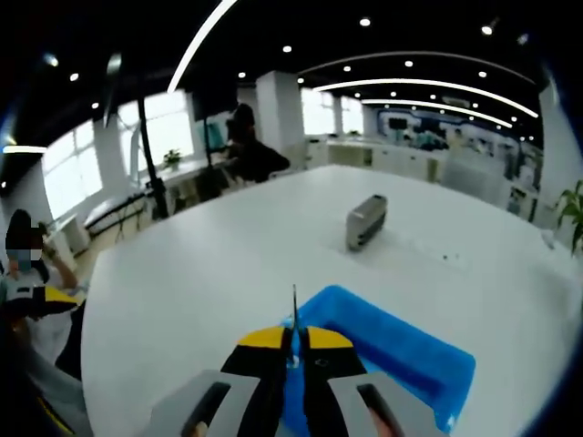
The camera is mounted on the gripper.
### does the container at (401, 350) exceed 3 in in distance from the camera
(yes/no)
Yes

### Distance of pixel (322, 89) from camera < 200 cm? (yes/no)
No

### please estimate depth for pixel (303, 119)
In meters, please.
Depth: 3.561 m.

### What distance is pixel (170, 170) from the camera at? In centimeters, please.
About 213.7 cm from the camera.

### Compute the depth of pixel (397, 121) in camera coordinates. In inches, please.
The depth is 145.2 in.

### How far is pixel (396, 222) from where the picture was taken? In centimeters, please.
The depth is 40.1 cm.

